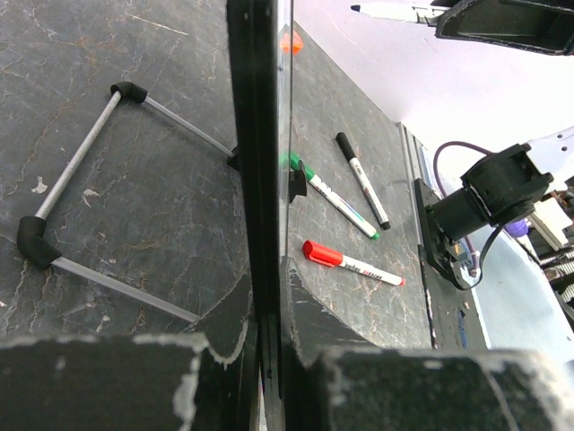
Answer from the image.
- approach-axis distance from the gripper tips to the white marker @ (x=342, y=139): 31.6 centimetres
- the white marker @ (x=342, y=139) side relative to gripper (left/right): right
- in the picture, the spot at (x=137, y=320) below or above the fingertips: below
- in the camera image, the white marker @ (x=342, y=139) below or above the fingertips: above
